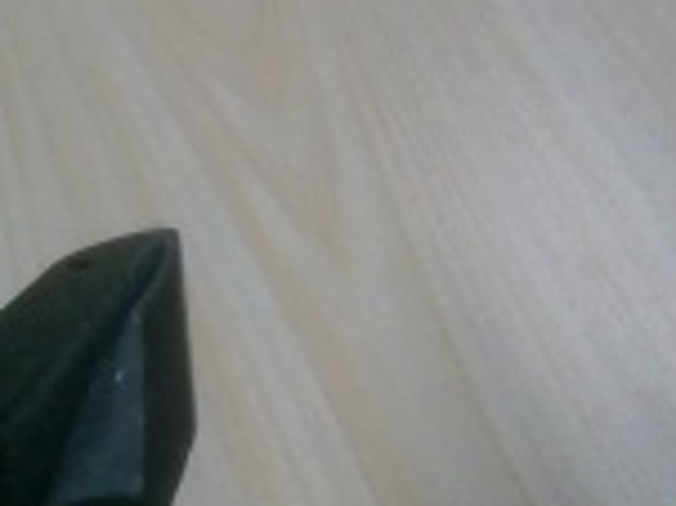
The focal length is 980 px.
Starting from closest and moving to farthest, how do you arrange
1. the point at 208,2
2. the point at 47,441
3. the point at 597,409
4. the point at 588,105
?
the point at 47,441
the point at 597,409
the point at 588,105
the point at 208,2

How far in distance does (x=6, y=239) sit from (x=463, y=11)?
0.308 feet

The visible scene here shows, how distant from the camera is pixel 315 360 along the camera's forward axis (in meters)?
0.16

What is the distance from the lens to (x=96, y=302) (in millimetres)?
83

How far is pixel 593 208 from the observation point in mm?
161

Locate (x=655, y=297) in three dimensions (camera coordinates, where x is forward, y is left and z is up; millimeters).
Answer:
(151, -51, -7)

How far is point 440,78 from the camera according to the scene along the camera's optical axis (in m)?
0.18

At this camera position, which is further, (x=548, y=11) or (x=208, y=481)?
(x=548, y=11)

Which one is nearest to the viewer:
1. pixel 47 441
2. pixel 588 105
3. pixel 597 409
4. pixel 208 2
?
pixel 47 441

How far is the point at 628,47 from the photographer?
0.18 meters

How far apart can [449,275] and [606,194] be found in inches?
1.20

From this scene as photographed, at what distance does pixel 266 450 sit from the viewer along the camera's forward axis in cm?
15.1

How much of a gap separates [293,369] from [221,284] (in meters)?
0.02

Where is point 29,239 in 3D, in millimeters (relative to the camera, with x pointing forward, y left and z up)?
(178, 53, 3)

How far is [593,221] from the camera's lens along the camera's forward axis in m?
0.16

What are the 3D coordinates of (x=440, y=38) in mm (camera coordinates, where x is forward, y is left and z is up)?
(185, -20, 41)

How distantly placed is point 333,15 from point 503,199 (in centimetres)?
5.5

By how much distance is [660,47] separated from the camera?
17.5cm

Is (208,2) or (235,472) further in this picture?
(208,2)

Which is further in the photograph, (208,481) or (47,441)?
(208,481)

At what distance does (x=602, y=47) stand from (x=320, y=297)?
71mm

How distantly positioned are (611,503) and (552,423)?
0.01 metres

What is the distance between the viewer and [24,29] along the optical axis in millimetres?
204
